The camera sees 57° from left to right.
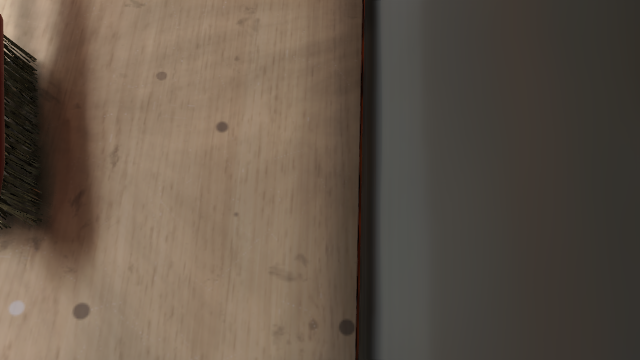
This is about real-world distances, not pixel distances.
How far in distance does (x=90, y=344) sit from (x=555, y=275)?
0.335m

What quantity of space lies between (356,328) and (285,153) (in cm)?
14.9

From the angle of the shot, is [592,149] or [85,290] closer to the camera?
[592,149]

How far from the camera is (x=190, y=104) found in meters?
0.487

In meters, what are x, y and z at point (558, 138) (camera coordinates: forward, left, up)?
(0.175, -0.071, 0.012)

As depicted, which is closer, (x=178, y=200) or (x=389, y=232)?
(x=389, y=232)

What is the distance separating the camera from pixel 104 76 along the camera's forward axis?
48.9cm

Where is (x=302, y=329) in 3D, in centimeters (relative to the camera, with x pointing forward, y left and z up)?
(42.1, 1.3, -10.7)

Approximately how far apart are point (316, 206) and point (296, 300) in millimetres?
76

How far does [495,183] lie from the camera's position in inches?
8.72

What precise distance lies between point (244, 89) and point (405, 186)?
0.190 meters

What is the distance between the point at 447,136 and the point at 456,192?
35mm

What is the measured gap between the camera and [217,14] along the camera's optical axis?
0.527m

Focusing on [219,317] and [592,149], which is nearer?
[592,149]

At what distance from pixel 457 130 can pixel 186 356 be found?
9.85 inches

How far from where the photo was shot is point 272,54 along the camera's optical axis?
51.6 centimetres

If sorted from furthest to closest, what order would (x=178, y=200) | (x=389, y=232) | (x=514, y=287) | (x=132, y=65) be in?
1. (x=132, y=65)
2. (x=178, y=200)
3. (x=389, y=232)
4. (x=514, y=287)

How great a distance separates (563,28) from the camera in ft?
0.583

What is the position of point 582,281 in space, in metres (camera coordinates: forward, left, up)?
(0.155, -0.069, -0.027)

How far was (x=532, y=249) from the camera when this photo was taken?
186 mm

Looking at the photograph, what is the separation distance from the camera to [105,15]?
0.514 m

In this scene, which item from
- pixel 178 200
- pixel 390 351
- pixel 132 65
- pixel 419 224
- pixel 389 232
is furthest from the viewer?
pixel 132 65

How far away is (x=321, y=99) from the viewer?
50.2cm
